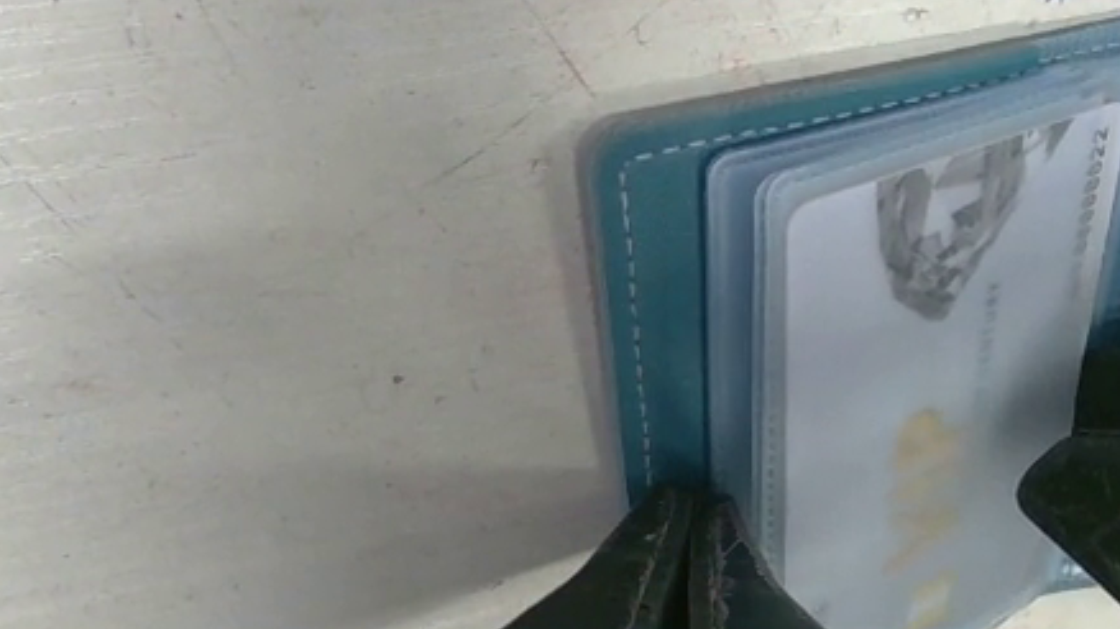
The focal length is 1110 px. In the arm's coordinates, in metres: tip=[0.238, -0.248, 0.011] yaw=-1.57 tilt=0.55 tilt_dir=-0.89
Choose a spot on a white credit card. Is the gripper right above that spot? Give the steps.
White credit card: at (934, 310)
Where the gripper would land: (674, 493)
Error right in the image ≈ 0.032 m
Error up in the image ≈ 0.028 m
Image right, in the arm's axes = (cos(yaw), sin(yaw)) = (cos(-1.57), sin(-1.57)) = (0.001, -1.000)
Image up, in the arm's axes = (-sin(yaw), cos(yaw)) = (1.000, 0.001)
Move = error right · image right + error up · image up = 0.032 · (0.001, -1.000) + 0.028 · (1.000, 0.001) = (0.028, -0.032) m
Target = tip + move = (0.238, -0.248) + (0.028, -0.032) = (0.266, -0.280) m
Length of the move = √(0.028² + (-0.032)²) = 0.043 m
Lined up (within 0.02 m)? 0.043 ≥ 0.02, so no
